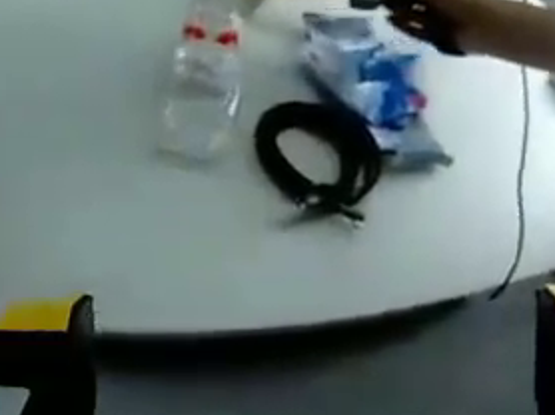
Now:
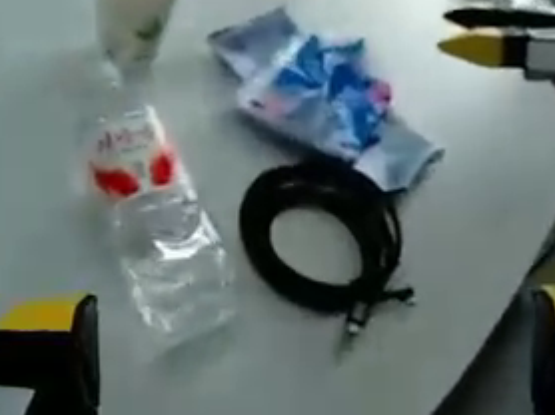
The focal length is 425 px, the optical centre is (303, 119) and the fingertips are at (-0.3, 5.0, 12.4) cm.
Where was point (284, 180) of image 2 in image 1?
[308, 110]
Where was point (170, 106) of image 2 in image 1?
[254, 38]
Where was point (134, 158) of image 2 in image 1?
[211, 26]
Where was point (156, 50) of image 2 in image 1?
[261, 2]
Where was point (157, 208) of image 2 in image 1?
[208, 62]
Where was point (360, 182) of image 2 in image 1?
[364, 135]
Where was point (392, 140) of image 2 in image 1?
[411, 136]
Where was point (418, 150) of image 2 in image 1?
[429, 147]
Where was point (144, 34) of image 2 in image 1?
out of view
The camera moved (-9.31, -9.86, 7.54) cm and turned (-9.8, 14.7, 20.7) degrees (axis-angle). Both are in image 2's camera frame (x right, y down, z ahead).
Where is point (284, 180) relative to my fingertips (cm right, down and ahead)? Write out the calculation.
Match in image 1: (308, 110)
Lens distortion: small
Without the rotation = (308, 110) rotated by (9.8, -14.7, -20.7) degrees = (181, 55)
Parallax in y = 55 - 180 = -125 px
Pixels from centre = 55 - 119 = -64 px
Depth = (focal length × move down - pixels from centre × move ahead) / parallax = (425 × (-9.86) - (-64) × 7.54) / (-125) = (-4190.5 - (-482.56)) / (-125) = -3707.94 / (-125) = 29.7 cm
Right of the camera = (x - centre x) × depth / focal length = (284 - 303) × 29.7 / 425 = -1.3 cm
Down from the camera = (y - centre y) × depth / focal length = (180 - 119) × 29.7 / 425 = 4.3 cm
Offset = (right, down, depth) - fingertips = (-1.3, 4.3, 29.7) - (-0.3, 5.0, 12.4) = (-1.0, -0.7, 17.3) cm
Is that point where the fingertips would close? no
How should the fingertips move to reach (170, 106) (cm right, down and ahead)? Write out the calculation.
Match in image 1: (254, 38)
Lens distortion: small
Without the rotation = (254, 38) rotated by (9.8, -14.7, -20.7) degrees = (91, -2)
Parallax in y = -2 - 106 = -108 px
Pixels from centre = -2 - 119 = -121 px
Depth = (focal length × move down - pixels from centre × move ahead) / parallax = (425 × (-9.86) - (-121) × 7.54) / (-108) = (-4190.5 - (-912.34)) / (-108) = -3278.16 / (-108) = 30.4 cm
Right of the camera ≈ -9.8 cm
Down from the camera ≈ -1.0 cm
Offset = (right, down, depth) - fingertips = (-9.8, -1.0, 30.4) - (-0.3, 5.0, 12.4) = (-9.5, -6.0, 18.0) cm
Is that point where the fingertips would close? no
